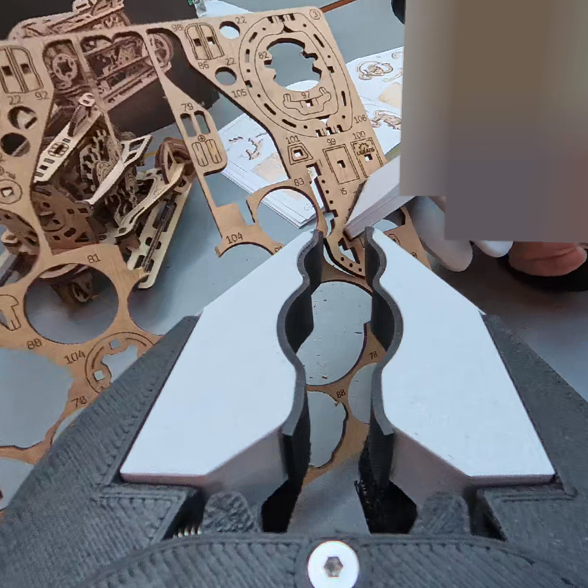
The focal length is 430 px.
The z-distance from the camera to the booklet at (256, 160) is 33.8 cm.
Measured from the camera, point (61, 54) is 13.9 cm away.
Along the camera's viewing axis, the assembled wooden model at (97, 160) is 25.5 cm out.
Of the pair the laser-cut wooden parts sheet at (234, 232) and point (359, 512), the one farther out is point (359, 512).
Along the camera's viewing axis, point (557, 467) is 6.1 cm out.
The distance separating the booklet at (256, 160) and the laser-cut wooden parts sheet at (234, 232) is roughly 21.0 cm.
